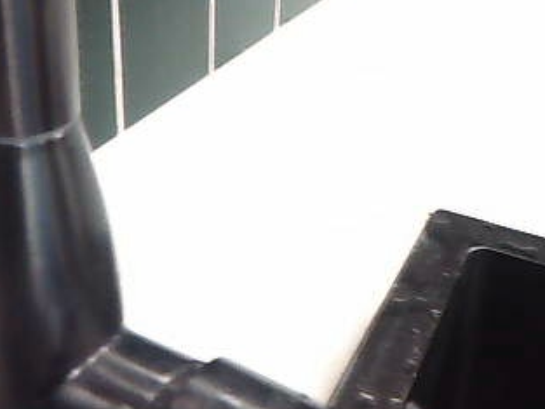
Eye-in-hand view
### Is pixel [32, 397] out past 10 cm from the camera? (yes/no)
Yes.

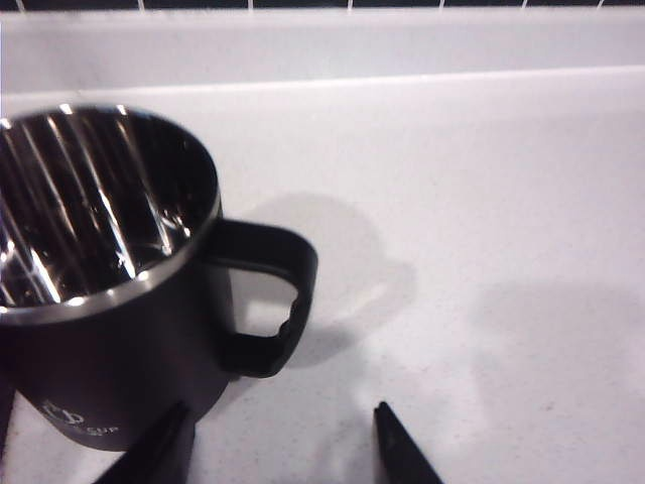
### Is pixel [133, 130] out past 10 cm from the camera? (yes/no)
Yes.

